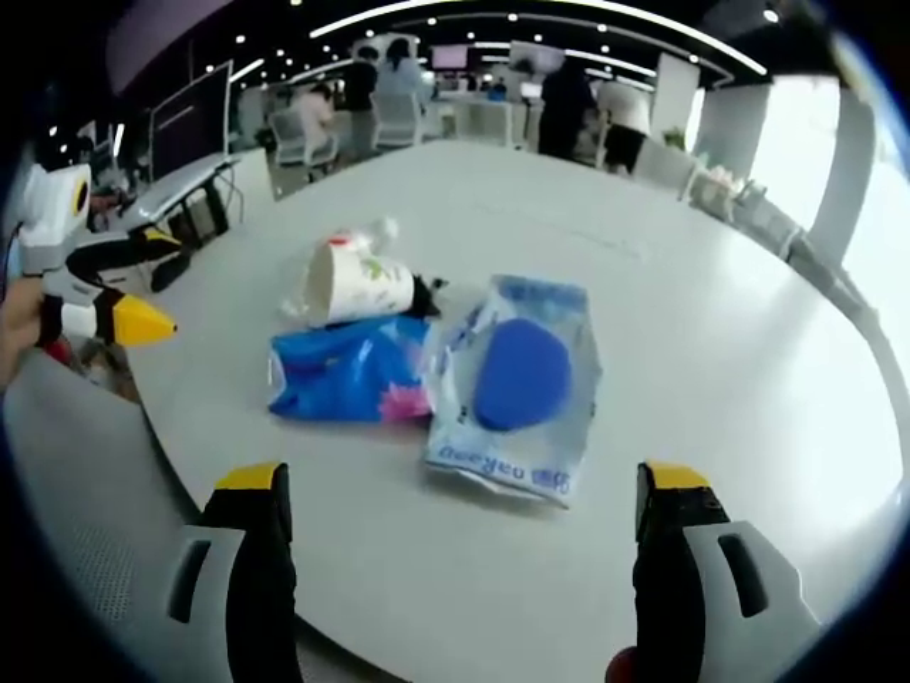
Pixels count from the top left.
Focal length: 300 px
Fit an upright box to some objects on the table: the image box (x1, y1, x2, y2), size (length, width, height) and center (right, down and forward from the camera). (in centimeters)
blue and white package: [425, 276, 603, 508]; [20.1, 13.2, 2.5]; [5.1, 2.1, 23.6] cm
blue plastic packet: [269, 316, 431, 423]; [12.9, 6.8, 4.3]; [-8.4, 2.8, 21.3] cm

